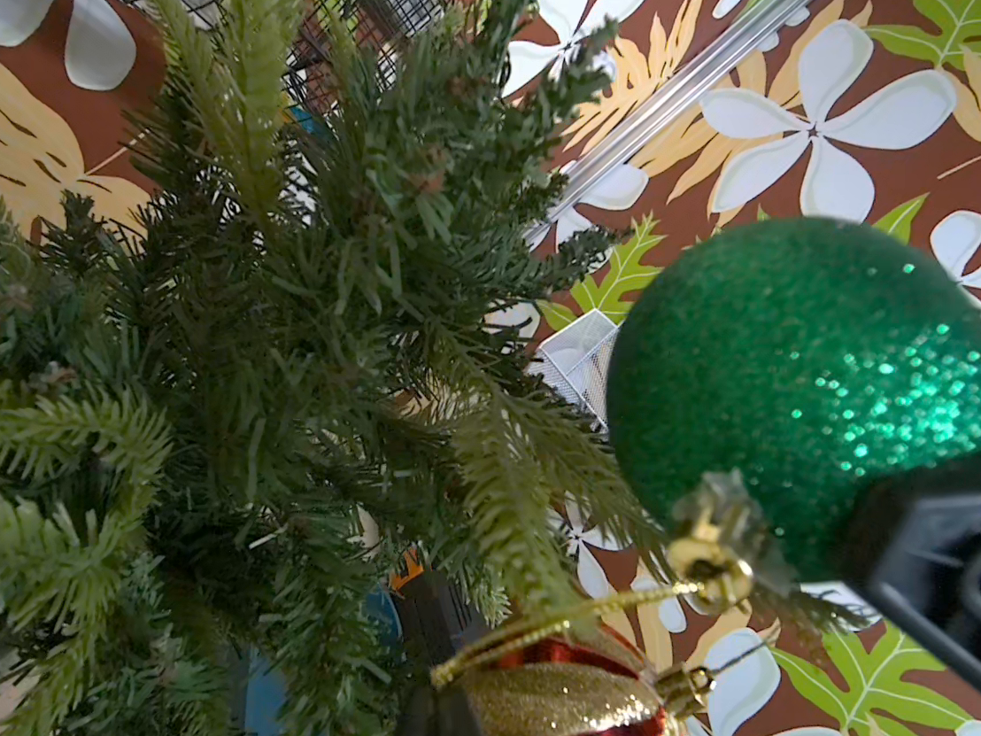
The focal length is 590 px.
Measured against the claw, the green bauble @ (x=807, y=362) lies right.
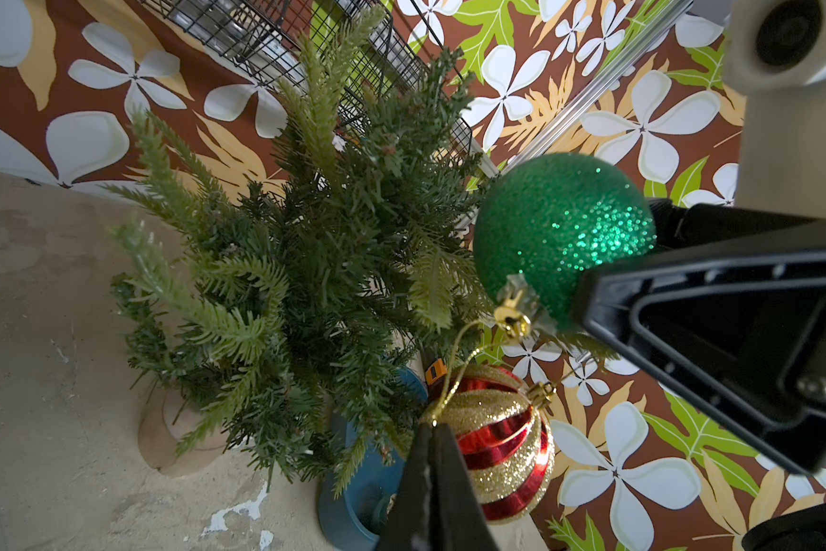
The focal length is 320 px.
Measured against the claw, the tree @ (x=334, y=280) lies left.
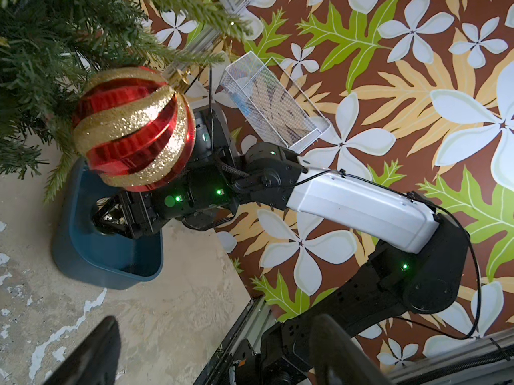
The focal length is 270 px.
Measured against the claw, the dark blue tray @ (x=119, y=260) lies left.
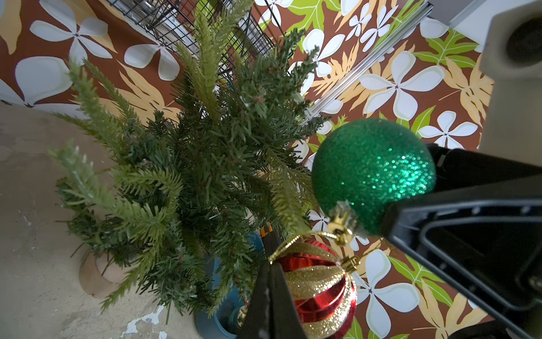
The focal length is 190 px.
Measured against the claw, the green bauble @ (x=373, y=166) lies right.
